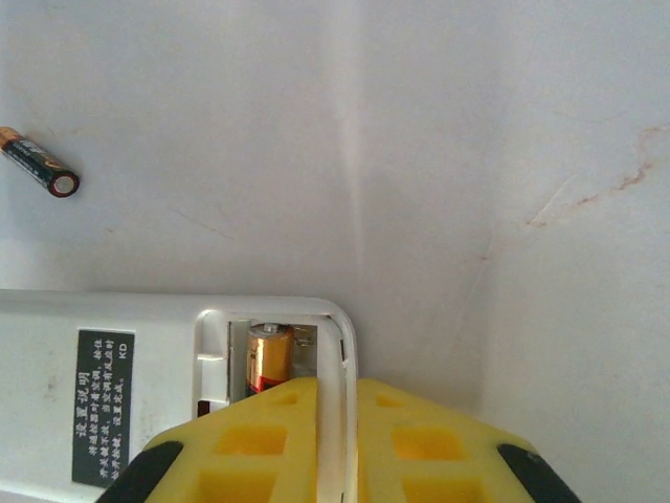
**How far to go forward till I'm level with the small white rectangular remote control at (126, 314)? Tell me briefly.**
About 0.4 inches.

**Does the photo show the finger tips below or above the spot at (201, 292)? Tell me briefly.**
The finger tips appear below the spot at (201, 292) in the photo.

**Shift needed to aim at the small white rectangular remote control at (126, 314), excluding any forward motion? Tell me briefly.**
About 2.0 inches left and 0.6 inches up.

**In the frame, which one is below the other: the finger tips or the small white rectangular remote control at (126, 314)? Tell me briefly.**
In the frame, the finger tips are below the small white rectangular remote control at (126, 314).

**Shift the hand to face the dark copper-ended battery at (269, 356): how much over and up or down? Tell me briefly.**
Just 0.6 inches left and 0.5 inches up.

